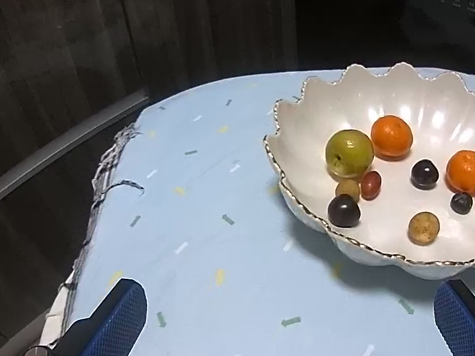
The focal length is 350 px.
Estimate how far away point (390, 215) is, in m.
0.313
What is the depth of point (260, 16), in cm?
76.5
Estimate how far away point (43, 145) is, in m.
0.517
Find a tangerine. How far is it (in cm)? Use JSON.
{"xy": [391, 135], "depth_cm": 34.9}
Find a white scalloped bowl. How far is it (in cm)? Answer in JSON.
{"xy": [448, 119], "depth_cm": 38.1}
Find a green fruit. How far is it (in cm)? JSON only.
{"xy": [349, 147], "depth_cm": 32.3}
